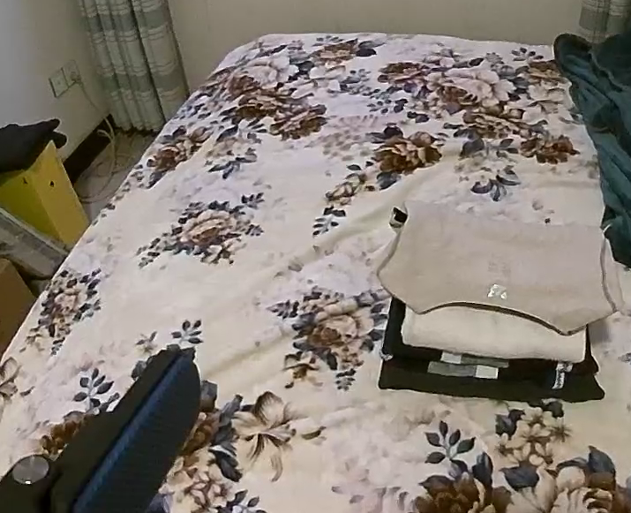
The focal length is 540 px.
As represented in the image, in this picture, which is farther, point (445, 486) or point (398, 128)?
point (398, 128)

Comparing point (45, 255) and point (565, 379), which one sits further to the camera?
point (45, 255)

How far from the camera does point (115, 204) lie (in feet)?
4.067

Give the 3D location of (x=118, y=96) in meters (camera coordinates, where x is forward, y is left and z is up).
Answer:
(2.251, 0.908, 0.681)

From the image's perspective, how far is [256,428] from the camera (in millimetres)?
756

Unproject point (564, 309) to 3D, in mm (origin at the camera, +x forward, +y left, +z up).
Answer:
(661, -325, -76)

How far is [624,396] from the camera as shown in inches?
27.56

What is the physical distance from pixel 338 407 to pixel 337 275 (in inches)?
10.10

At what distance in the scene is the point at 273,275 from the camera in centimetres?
96.7

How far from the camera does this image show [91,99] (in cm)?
224.8

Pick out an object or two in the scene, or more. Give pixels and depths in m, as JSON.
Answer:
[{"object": "bed", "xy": [326, 479], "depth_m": 0.693}]

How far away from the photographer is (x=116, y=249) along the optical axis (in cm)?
111.1

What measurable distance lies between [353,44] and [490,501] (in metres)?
1.369

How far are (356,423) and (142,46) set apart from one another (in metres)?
1.881

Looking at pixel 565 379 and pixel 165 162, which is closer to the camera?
pixel 565 379

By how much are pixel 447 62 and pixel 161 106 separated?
134.0 centimetres

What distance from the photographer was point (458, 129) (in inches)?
46.79

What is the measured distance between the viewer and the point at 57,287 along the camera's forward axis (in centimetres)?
106.8
